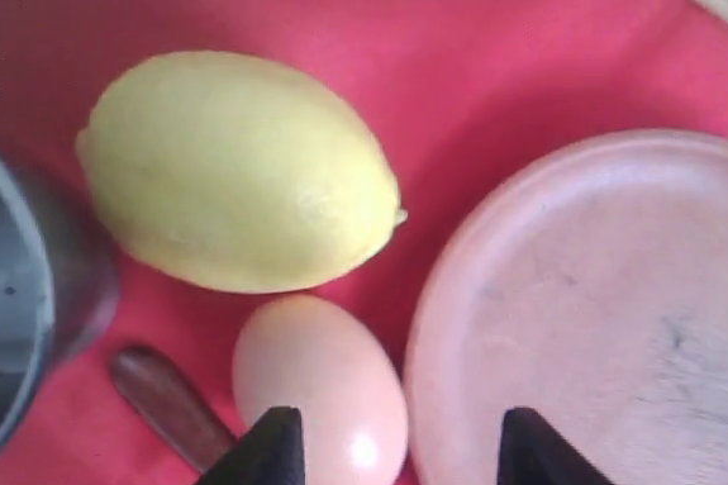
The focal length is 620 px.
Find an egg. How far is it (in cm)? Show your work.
Pixel: (323, 399)
Edges: (253, 314), (394, 481)
Span in the image = √((394 - 253)² + (481 - 314)²) = 219 px
True span ≈ 5.6 cm
Distance = focal length · true span / span in the image = 620 · 5.6 / 219 = 15.9 cm
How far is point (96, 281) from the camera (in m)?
0.146
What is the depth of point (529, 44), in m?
0.187
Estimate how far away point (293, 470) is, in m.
0.107
